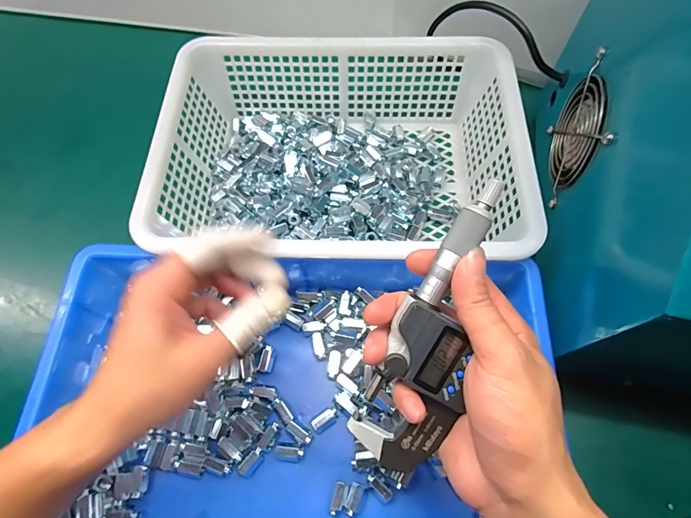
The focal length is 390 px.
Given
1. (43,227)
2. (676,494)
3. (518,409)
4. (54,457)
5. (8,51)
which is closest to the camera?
(518,409)

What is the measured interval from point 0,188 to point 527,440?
541mm

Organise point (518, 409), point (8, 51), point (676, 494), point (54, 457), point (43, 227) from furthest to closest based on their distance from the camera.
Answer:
1. point (8, 51)
2. point (43, 227)
3. point (676, 494)
4. point (54, 457)
5. point (518, 409)

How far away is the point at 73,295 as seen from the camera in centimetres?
30.6

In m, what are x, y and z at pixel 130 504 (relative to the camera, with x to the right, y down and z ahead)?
(-0.159, 0.183, 0.293)

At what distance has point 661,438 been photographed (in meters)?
0.308

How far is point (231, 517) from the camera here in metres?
0.293

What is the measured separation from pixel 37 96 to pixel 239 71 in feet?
0.922

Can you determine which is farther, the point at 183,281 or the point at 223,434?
the point at 223,434

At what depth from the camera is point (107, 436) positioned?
198 mm

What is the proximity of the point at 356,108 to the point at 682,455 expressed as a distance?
0.421 m

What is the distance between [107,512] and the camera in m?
0.286

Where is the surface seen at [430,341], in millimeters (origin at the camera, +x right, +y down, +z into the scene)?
(44, 43, 205)

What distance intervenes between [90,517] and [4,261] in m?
0.262

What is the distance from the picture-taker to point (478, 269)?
0.202 meters

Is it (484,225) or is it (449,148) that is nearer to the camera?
(484,225)

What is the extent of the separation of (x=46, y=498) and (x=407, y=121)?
1.400ft

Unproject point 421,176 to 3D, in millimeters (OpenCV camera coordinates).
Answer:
(79, -86, 410)

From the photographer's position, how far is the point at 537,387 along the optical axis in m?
0.176

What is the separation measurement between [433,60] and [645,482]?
1.325 ft

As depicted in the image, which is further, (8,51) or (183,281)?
(8,51)

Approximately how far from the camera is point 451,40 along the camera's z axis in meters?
0.380

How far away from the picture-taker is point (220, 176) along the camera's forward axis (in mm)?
392
